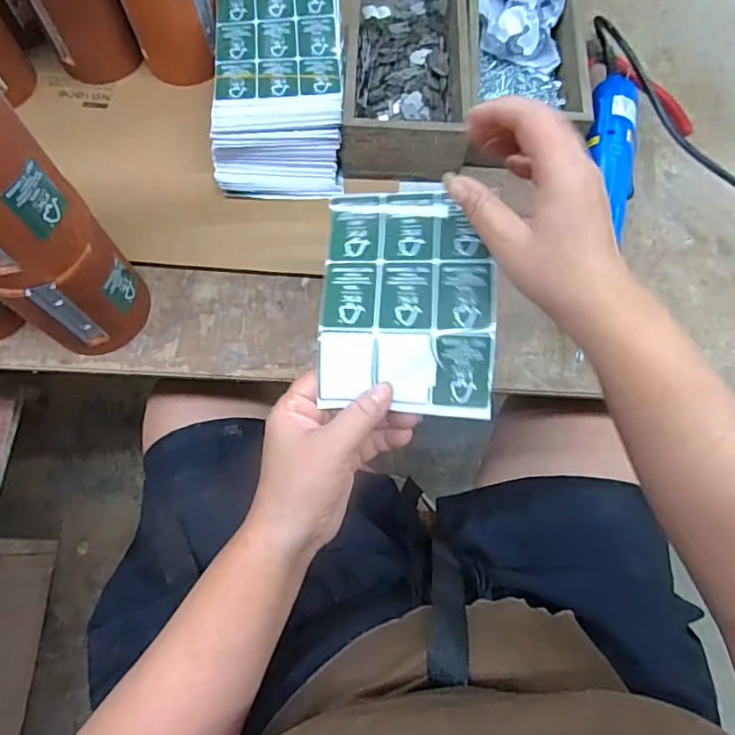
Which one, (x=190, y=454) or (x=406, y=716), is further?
(x=190, y=454)

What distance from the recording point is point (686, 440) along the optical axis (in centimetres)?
25.4

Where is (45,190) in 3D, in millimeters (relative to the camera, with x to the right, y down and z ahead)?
(-177, -98, 280)

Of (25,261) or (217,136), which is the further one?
(217,136)

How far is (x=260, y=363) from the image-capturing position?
408mm

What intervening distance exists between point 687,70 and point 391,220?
0.411 metres

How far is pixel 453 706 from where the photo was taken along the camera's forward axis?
0.229 meters

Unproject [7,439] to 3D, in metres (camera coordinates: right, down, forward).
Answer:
(-0.427, 0.084, 0.618)

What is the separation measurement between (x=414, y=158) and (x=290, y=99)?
0.111 meters

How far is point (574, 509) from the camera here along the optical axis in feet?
1.448

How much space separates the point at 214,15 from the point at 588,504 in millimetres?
526

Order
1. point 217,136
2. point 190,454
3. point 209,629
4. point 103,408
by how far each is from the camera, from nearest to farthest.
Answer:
point 209,629, point 217,136, point 190,454, point 103,408

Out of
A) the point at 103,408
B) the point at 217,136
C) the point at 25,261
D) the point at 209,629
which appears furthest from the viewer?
the point at 103,408

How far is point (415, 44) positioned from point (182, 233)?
0.282 metres

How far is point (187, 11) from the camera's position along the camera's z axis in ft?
1.392

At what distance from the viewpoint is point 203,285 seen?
43.0 cm

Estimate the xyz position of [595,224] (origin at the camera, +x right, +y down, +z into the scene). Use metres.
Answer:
(0.107, -0.068, 0.246)

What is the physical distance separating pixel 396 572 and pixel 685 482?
0.706 feet

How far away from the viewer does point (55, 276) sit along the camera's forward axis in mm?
317

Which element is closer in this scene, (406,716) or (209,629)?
(406,716)

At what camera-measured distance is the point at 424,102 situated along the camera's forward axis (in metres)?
0.452

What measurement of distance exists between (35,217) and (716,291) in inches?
19.47

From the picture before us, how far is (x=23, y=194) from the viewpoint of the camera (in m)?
0.267
